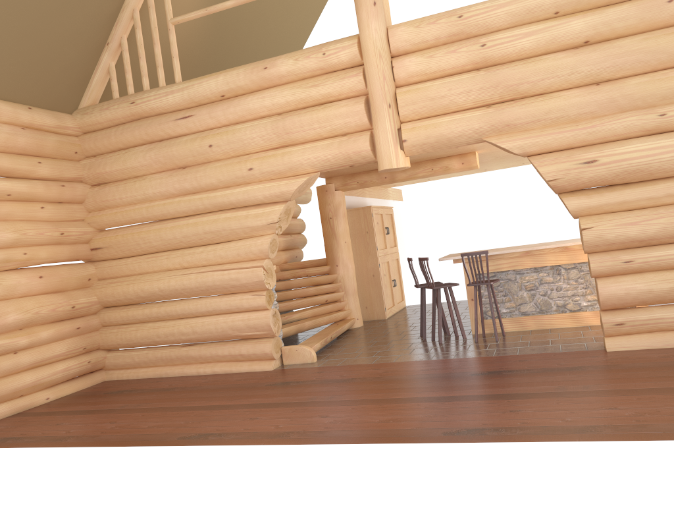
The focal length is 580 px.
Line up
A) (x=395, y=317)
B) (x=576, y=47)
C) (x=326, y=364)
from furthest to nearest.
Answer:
(x=395, y=317), (x=326, y=364), (x=576, y=47)

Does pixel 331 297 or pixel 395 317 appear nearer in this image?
pixel 331 297

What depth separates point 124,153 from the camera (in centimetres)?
927

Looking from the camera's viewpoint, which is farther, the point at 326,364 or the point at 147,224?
the point at 147,224

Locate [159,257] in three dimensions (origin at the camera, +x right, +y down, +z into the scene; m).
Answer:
(-2.82, 0.07, 9.28)

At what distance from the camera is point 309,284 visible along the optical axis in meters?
11.5

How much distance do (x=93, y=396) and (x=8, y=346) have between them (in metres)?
1.33

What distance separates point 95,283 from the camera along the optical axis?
31.6 ft

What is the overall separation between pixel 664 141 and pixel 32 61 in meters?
8.47

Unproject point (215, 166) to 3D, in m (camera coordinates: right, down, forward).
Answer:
(-1.81, -1.29, 8.72)

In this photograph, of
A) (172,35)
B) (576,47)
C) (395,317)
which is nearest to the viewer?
(576,47)

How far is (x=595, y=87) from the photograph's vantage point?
22.8ft

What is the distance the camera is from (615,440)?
4278mm

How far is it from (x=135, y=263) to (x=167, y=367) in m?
1.74

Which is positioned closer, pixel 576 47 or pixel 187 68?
pixel 576 47

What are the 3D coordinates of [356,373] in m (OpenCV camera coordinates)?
(0.25, 1.57, 7.58)

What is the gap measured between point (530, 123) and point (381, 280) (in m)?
5.71

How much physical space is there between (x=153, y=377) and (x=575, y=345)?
626 centimetres

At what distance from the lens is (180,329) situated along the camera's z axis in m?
9.05

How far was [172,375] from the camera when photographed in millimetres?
9105

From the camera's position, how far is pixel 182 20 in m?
8.97

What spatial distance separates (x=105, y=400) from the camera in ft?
26.4

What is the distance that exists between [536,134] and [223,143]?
4385mm
